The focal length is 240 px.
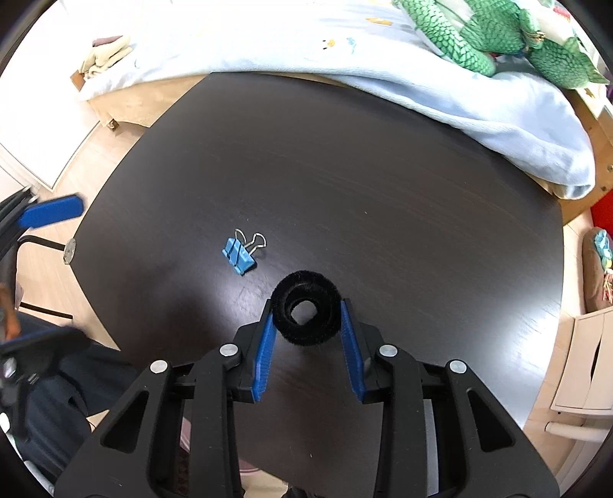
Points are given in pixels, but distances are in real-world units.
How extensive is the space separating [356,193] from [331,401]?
16.4cm

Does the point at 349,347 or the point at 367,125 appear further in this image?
the point at 367,125

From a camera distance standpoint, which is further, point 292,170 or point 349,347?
point 292,170

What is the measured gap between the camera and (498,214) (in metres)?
0.173

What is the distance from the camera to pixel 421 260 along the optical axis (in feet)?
0.548

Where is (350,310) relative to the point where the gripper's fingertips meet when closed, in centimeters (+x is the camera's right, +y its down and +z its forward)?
(2.0, -0.7, -2.3)

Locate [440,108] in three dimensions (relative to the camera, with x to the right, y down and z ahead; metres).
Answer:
(0.158, -0.165, 0.209)

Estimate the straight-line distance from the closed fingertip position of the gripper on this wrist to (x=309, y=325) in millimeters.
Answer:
17

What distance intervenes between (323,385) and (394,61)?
1.120ft

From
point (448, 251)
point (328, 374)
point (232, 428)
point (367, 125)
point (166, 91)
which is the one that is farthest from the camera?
point (166, 91)

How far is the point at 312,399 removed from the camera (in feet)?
0.458

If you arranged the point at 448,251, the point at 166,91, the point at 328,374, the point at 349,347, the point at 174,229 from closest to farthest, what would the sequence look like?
the point at 349,347
the point at 328,374
the point at 448,251
the point at 174,229
the point at 166,91

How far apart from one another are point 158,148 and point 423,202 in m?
0.316

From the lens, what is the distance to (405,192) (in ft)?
0.620

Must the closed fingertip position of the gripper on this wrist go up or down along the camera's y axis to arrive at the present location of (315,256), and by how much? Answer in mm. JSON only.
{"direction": "up", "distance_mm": 31}

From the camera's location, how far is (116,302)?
0.178 meters

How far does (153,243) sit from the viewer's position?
195 mm

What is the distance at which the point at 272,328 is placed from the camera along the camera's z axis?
105 mm

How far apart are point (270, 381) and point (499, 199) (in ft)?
0.879

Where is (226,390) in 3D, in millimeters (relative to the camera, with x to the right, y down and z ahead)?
(-25, 45, 62)

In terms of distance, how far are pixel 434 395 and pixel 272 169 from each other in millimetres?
208

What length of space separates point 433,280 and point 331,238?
0.087 metres

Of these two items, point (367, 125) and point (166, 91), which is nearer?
point (367, 125)

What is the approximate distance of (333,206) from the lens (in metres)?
0.190

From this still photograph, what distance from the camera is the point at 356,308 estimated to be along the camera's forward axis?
0.160m

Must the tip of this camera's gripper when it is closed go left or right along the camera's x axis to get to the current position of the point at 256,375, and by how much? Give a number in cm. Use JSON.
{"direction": "left", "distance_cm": 1.8}

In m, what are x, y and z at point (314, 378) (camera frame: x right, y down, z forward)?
(0.006, 0.090, 0.145)
